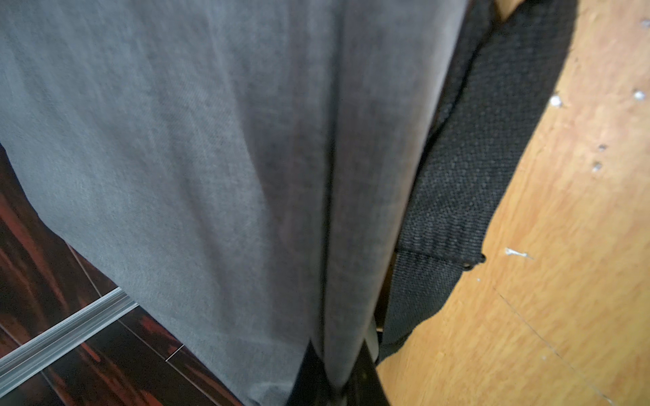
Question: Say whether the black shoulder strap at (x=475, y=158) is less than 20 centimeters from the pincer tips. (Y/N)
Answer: Y.

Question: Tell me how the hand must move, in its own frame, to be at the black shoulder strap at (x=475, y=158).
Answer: 4.7 centimeters right, 6.7 centimeters up and 0.9 centimeters forward.

